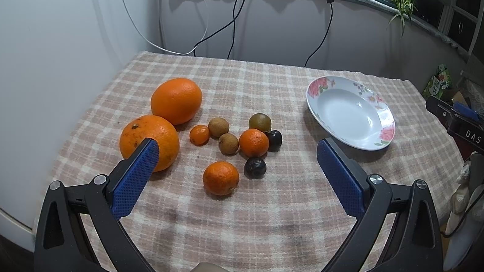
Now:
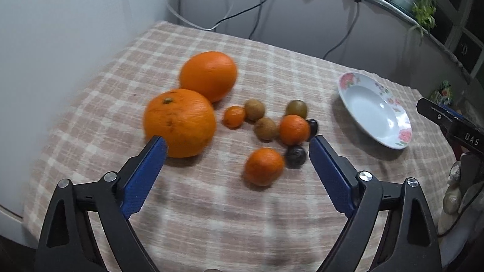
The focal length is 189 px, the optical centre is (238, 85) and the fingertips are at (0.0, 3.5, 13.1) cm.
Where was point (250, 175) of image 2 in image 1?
[207, 186]
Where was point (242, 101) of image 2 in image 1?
[209, 119]
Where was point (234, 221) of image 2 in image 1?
[196, 226]
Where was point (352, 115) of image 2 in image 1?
[319, 121]
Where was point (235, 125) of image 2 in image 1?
[201, 142]
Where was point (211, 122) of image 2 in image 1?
[172, 142]
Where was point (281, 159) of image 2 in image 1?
[237, 171]
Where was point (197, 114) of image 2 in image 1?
[158, 136]
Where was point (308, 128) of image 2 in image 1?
[268, 140]
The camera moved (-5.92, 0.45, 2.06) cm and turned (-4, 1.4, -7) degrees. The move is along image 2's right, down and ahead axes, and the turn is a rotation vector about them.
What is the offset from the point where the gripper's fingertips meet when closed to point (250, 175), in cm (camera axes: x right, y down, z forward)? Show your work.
In image 1: (207, 186)
Lens distortion: too large to triangulate
Depth by eye ≈ 15.9 cm
Right of the camera ≈ 1.1 cm
Down from the camera ≈ 8.3 cm
From the fingertips = (right, down, depth) - fingertips = (1.1, 8.3, 15.9) - (0.0, 3.5, 13.1) = (1.1, 4.8, 2.8) cm
Would the fingertips close on that exact spot? no
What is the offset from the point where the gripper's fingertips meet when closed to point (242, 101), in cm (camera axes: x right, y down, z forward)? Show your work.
In image 1: (209, 119)
Lens distortion: small
With the camera's turn undone = (209, 119) rotated by (4, -1.4, 7) degrees = (201, 102)
Parallax in x = 201 - 242 = -41 px
Pixels from centre = 201 - 238 = -37 px
Depth = (focal length * move right - pixels from centre * move ahead) / parallax = (189 * (-5.92) - (-37) * 2.06) / (-41) = (-1118.88 - (-76.22)) / (-41) = -1042.66 / (-41) = 25.4 cm
Right of the camera = (x - centre x) * depth / focal length = (242 - 238) * 25.4 / 189 = 0.5 cm
Down from the camera = (y - centre y) * depth / focal length = (101 - 85) * 25.4 / 189 = 2.2 cm
From the fingertips = (right, down, depth) - fingertips = (0.5, 2.2, 25.4) - (0.0, 3.5, 13.1) = (0.5, -1.3, 12.3) cm
Would the fingertips close on that exact spot? no
